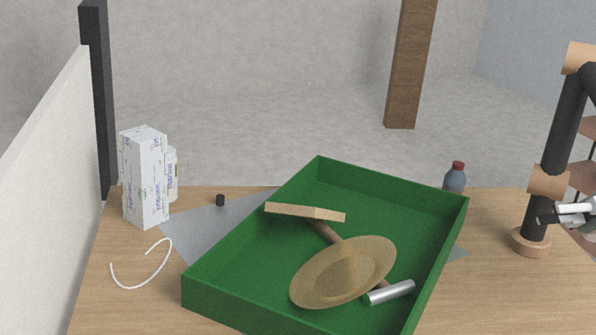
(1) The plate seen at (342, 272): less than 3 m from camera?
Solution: yep
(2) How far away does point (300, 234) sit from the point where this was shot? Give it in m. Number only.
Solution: 1.34
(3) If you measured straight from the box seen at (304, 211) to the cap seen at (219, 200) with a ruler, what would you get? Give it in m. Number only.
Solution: 0.29
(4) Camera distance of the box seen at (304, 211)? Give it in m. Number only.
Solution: 1.21
